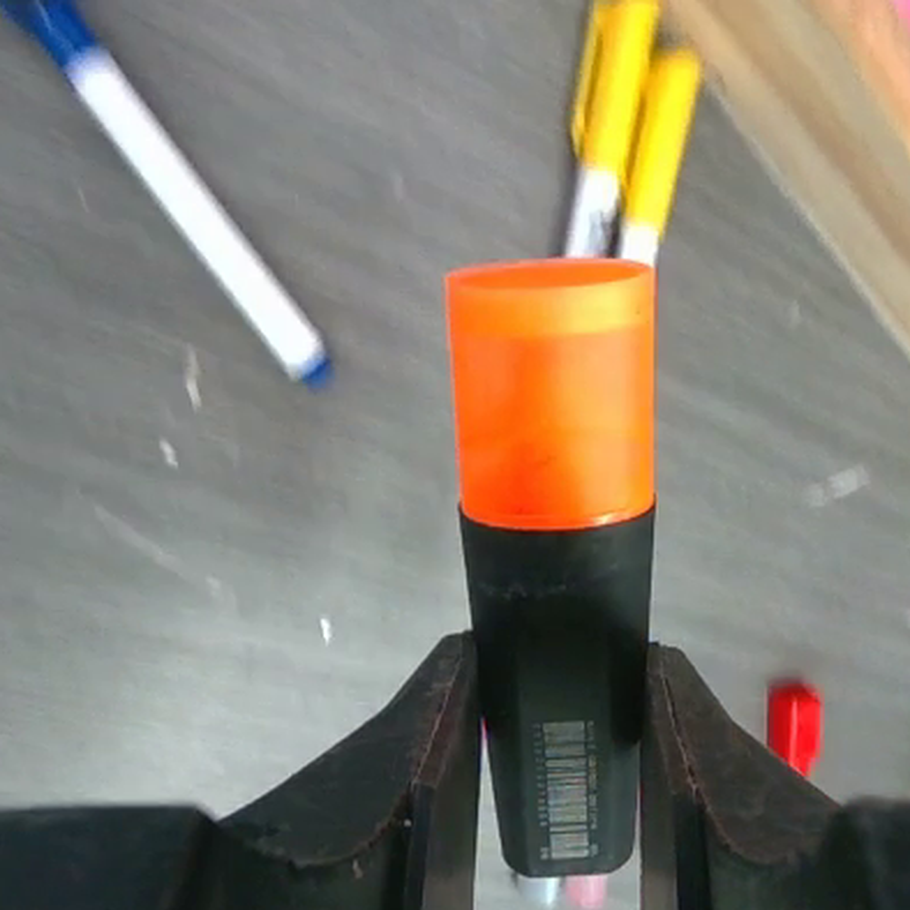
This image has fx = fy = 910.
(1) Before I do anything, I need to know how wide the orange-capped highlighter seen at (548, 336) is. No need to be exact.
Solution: 26 mm.
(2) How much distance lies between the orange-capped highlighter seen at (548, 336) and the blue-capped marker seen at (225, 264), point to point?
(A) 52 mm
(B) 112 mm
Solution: B
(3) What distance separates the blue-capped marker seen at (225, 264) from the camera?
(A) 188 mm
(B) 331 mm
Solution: A
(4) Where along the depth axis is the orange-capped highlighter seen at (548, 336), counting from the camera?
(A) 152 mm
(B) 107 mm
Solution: B
